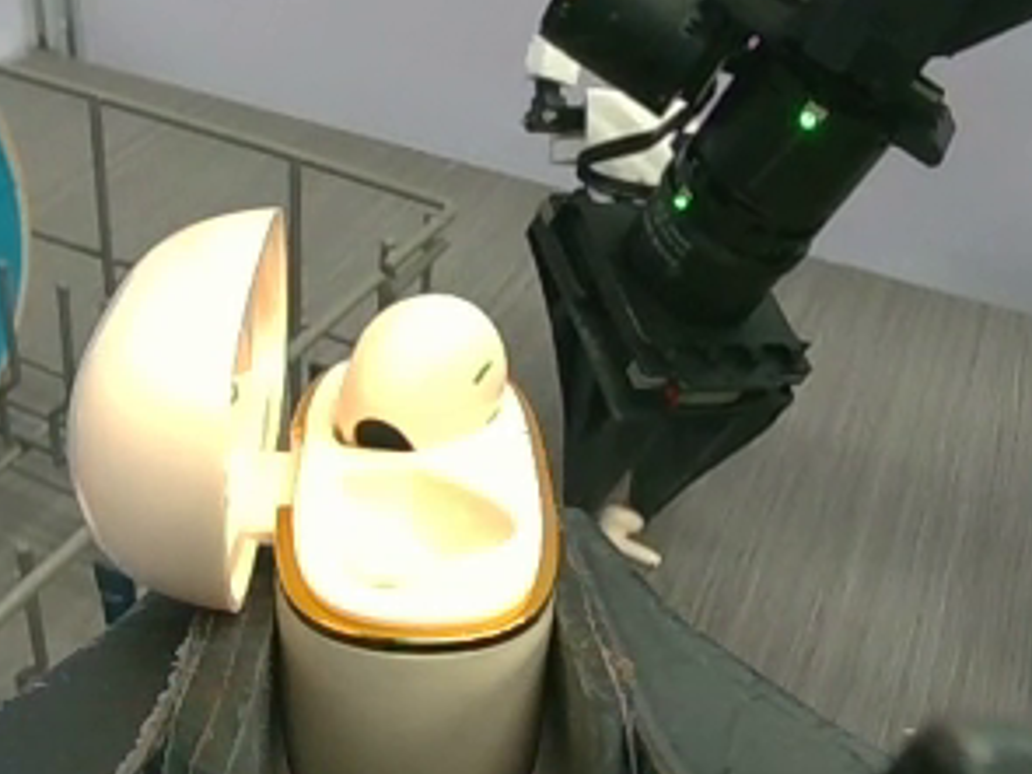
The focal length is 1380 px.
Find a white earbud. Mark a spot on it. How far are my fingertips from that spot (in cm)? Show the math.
Where the fingertips would meet: pixel (413, 534), depth ~ 14.9 cm
White earbud: pixel (428, 372), depth ~ 12.4 cm
Ahead = object depth - fingertip depth = 12.4 - 14.9 = -2.5 cm
Right of the fingertips ~ 0.2 cm
Down from the fingertips ~ -1.8 cm
Distance = sqrt(ahead**2 + right**2 + down**2) = sqrt((-2.5)**2 + 0.2**2 + (-1.8)**2) = 3.1 cm
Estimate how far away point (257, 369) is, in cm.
11.3
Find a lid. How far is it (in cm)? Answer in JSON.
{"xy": [180, 376], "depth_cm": 9.8}
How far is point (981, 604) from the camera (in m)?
0.542
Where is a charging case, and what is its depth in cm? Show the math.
Location: (421, 558)
Edge pixels: (144, 255), (534, 759)
Size in the image = sqrt((534 - 144)**2 + (759 - 255)**2) = 637 px
Physical size ~ 5.1 cm
Distance from the camera = focal length * physical size / size in the image = 1380 * 5.1 / 637 = 11.0 cm
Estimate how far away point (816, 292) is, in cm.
73.8
